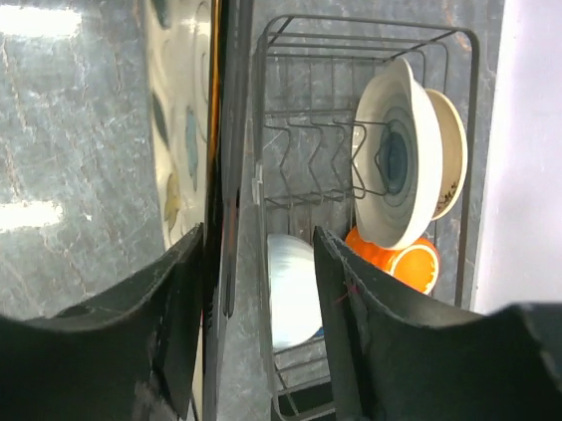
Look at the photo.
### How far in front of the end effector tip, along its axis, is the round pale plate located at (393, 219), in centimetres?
roughly 16 centimetres

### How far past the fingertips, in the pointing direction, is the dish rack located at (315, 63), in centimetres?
roughly 33 centimetres

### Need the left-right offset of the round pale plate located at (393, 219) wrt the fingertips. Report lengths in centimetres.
right by 14 centimetres

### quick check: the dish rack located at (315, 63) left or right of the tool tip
right

